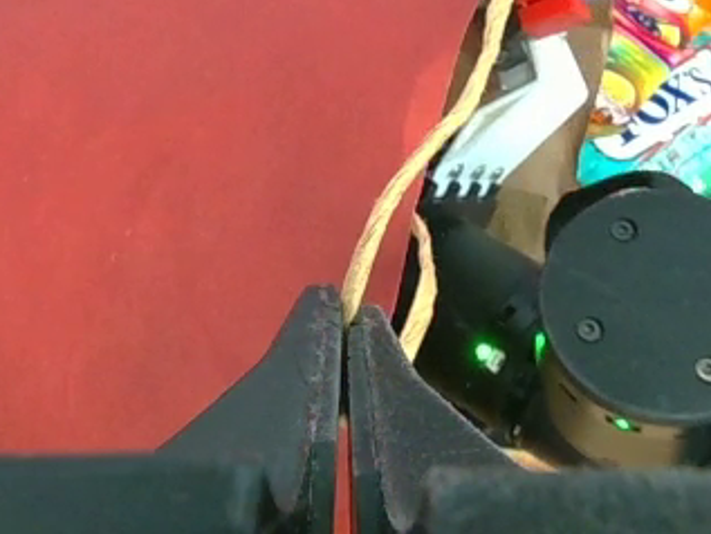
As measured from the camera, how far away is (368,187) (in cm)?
24.2

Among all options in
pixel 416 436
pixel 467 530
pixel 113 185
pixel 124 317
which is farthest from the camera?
pixel 113 185

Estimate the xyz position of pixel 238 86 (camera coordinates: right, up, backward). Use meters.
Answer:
(-0.036, 0.056, -0.268)

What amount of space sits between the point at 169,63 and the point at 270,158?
0.183 ft

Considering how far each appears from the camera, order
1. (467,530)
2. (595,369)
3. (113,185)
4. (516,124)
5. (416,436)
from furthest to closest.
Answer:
(516,124) → (113,185) → (595,369) → (416,436) → (467,530)

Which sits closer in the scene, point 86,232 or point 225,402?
point 225,402

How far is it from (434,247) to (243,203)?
7.1 centimetres

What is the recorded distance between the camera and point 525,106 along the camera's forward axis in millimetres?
296

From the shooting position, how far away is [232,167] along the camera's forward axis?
0.830 ft

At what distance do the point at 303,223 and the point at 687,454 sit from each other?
11.2 centimetres

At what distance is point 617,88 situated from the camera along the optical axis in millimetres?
474

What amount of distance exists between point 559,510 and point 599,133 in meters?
0.48

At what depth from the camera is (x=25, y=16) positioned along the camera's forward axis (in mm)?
295

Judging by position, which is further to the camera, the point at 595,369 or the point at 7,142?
the point at 7,142

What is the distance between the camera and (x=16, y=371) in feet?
0.80

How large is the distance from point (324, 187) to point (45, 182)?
0.09 metres

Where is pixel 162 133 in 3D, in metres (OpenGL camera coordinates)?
(-0.059, 0.041, -0.267)

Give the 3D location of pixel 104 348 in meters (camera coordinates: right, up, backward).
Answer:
(-0.068, -0.022, -0.240)

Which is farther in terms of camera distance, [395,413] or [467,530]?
[395,413]

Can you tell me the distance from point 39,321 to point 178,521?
228 mm

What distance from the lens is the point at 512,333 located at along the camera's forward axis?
267 mm

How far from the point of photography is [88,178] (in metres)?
0.27

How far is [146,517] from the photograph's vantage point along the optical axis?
0.03 meters
